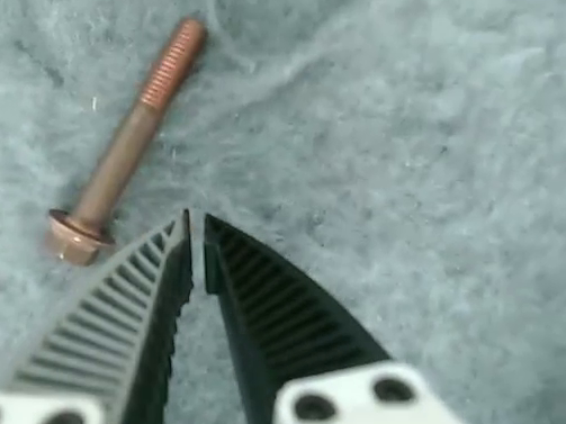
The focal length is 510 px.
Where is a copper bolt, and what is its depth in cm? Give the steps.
Position in the image: (79, 234)
Endpoints: (60, 258), (193, 64)
Span in pixels = √((193 - 60)² + (258 - 64)²) = 235 px
Actual span ≈ 6.9 cm
Depth = focal length × actual span / span in pixels = 510 × 6.9 / 235 = 15.0 cm
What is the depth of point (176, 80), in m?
0.147
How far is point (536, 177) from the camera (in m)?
0.151
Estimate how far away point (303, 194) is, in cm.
15.1
